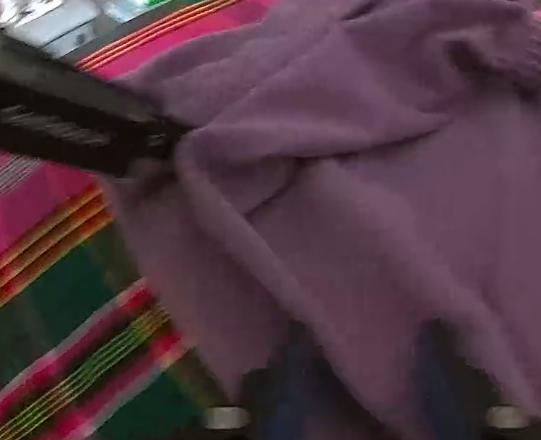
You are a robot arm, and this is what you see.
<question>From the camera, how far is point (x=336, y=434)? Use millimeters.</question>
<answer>116 mm.</answer>
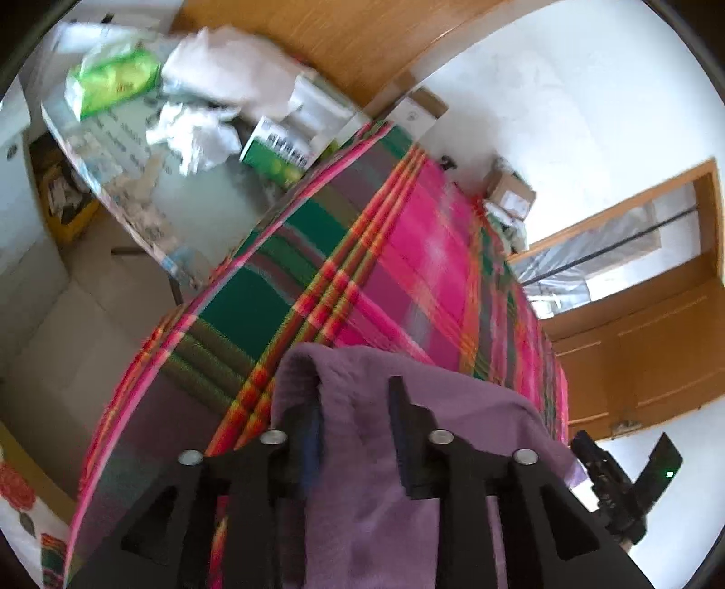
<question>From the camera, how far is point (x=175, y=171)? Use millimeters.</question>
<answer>233 mm.</answer>
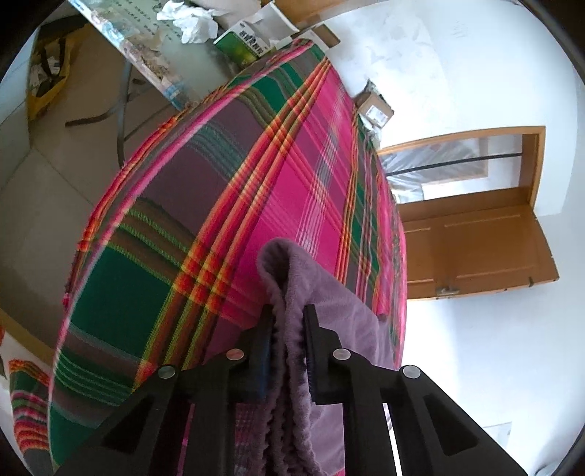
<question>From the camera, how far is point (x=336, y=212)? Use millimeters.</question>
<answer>251 mm.</answer>
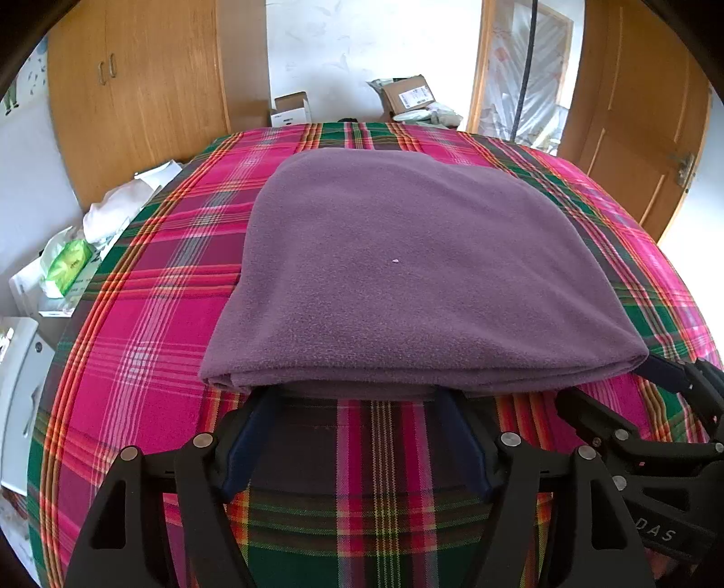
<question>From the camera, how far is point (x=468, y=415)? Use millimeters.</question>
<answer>85 mm.</answer>
